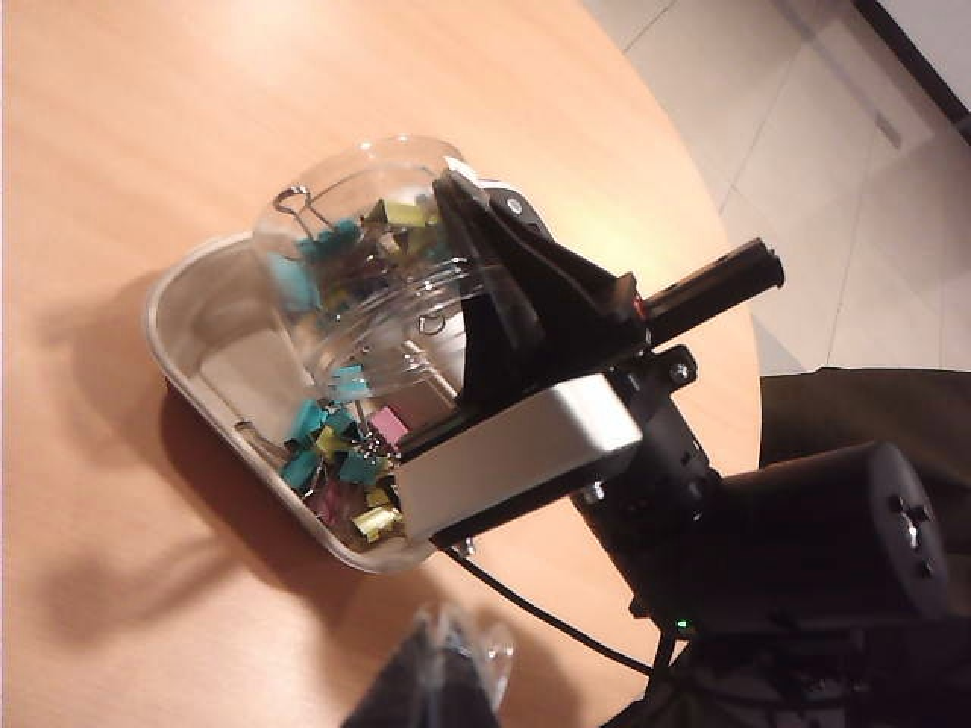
Q: Is the paper tray at pixel (220, 348) to the gripper's left or to its right? Answer in a sentence.
A: The paper tray at pixel (220, 348) is positioned to the gripper's left.
Q: How much farther forward along the tool axis is the paper tray at pixel (220, 348) than the fingertips? Answer in a sentence.
A: For the fingertips to be even with the paper tray at pixel (220, 348), the arm must advance 260 millimetres.
